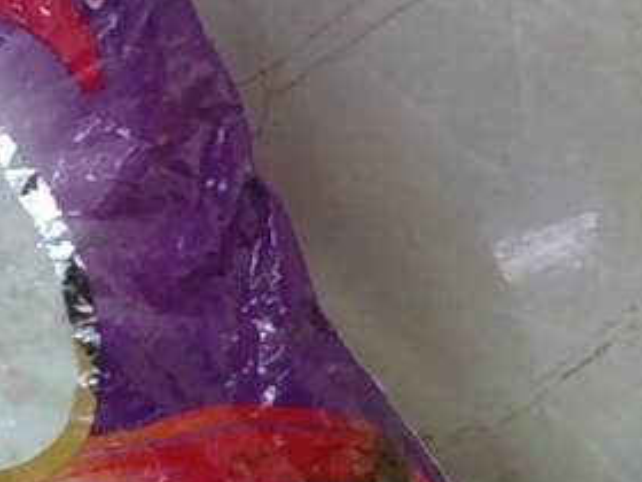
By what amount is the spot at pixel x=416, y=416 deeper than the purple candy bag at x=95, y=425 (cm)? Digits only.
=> 3.0
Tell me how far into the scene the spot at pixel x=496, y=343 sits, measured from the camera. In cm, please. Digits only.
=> 9.1
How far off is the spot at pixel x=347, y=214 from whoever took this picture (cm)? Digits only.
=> 8.9
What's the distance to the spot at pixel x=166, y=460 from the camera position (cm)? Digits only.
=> 7.0
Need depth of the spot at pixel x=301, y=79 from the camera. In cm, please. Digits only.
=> 8.4
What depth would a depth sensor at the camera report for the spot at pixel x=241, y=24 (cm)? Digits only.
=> 8.3
